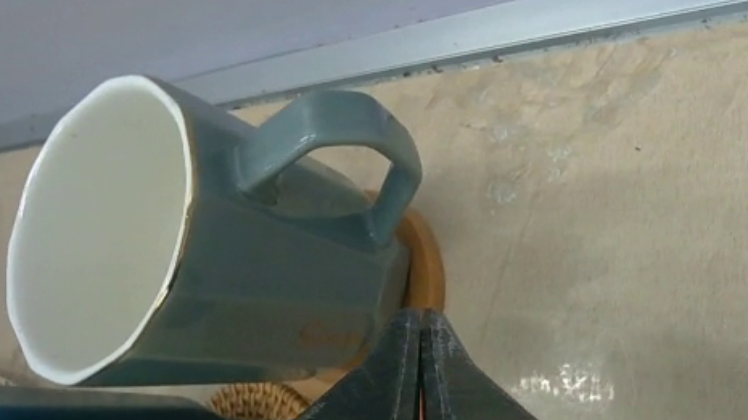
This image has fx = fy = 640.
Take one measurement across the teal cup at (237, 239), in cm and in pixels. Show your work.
Real size ≈ 12.3 cm
Edges: (15, 223), (406, 252)
Apparent size = √((406 - 15)² + (252 - 223)²) = 392 px
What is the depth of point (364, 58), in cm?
29.6
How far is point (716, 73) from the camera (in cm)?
20.2
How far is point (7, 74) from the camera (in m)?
0.431
